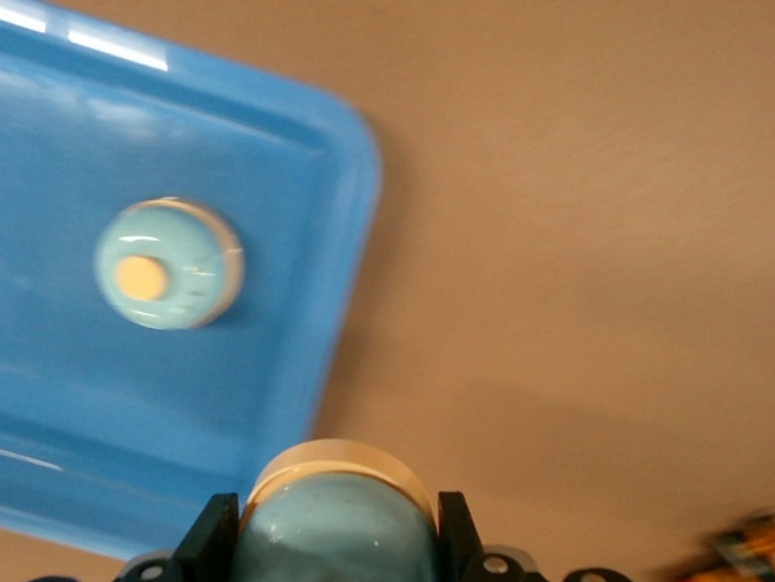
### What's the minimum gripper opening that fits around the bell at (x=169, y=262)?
approx. 67 millimetres

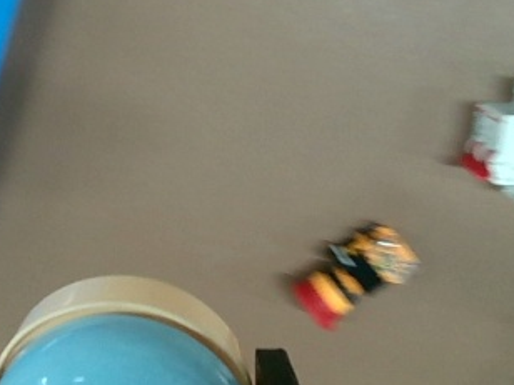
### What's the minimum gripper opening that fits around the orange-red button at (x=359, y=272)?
approx. 37 millimetres

